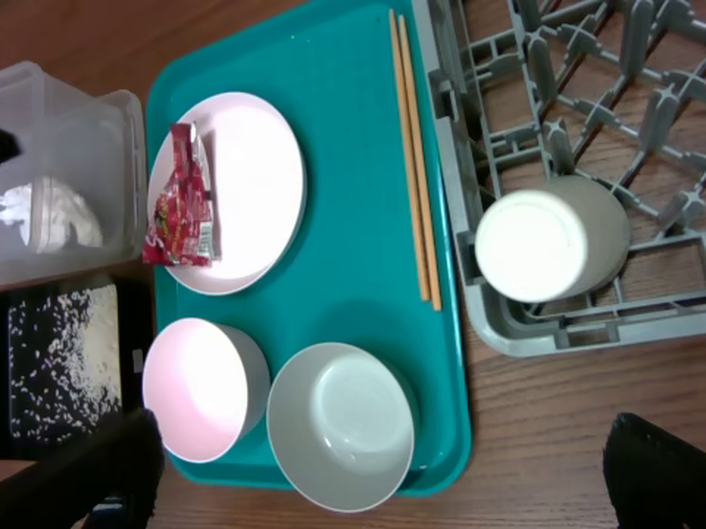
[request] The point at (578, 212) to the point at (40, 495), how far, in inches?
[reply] 9.0 inches or so.
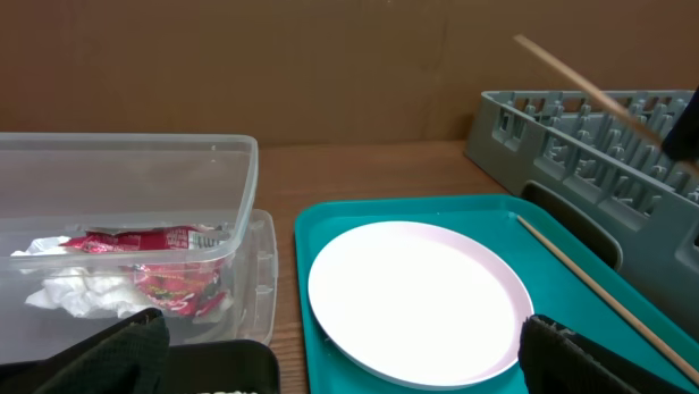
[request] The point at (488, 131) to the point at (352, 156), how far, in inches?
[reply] 8.4 inches or so.
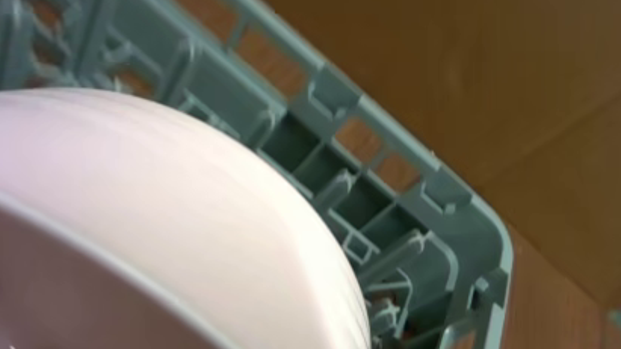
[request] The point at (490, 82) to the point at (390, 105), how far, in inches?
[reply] 3.8 inches or so.
